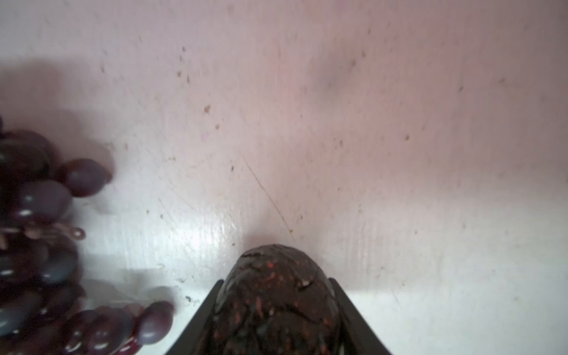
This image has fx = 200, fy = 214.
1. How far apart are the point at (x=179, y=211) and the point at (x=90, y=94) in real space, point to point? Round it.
Looks like 0.07 meters.
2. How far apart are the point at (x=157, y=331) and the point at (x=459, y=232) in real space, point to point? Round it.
Looks like 0.17 meters.
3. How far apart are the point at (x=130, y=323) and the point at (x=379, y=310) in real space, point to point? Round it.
Looks like 0.14 meters.
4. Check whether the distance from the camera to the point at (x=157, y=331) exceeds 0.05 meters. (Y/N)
Y
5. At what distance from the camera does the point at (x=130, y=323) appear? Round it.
The point at (x=130, y=323) sits about 0.10 meters away.
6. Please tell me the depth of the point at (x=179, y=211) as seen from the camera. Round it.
Its depth is about 0.11 meters.
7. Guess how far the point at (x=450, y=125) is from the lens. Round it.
Looks like 0.10 meters.
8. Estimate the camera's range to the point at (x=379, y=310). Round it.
0.12 meters, roughly.
